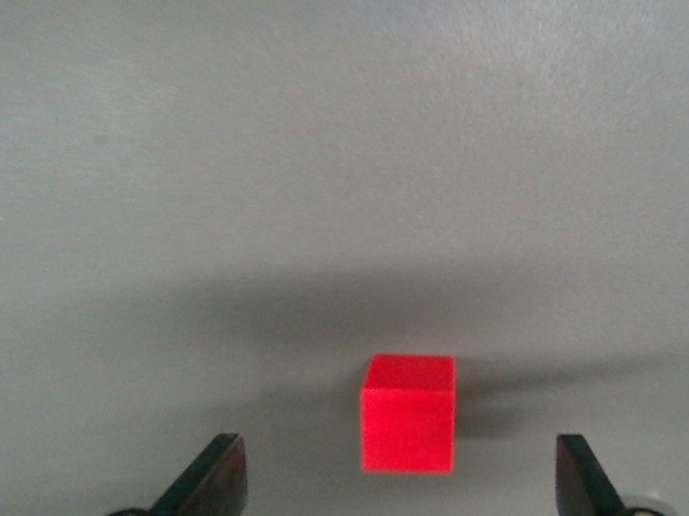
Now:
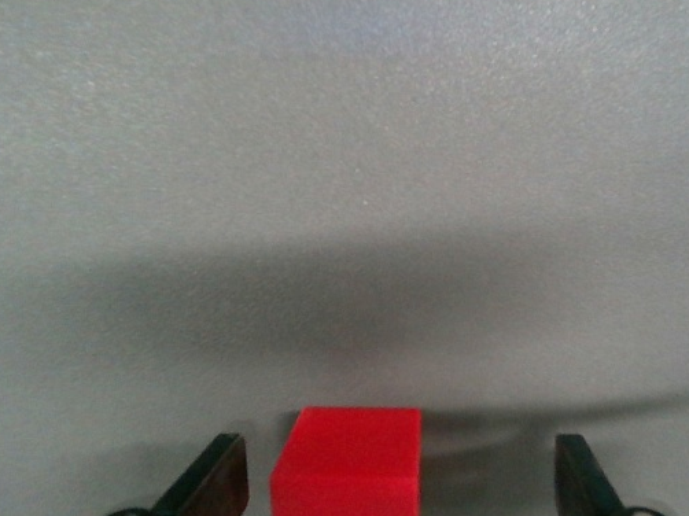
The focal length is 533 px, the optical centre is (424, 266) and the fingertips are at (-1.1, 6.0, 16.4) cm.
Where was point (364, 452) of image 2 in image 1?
[418, 380]
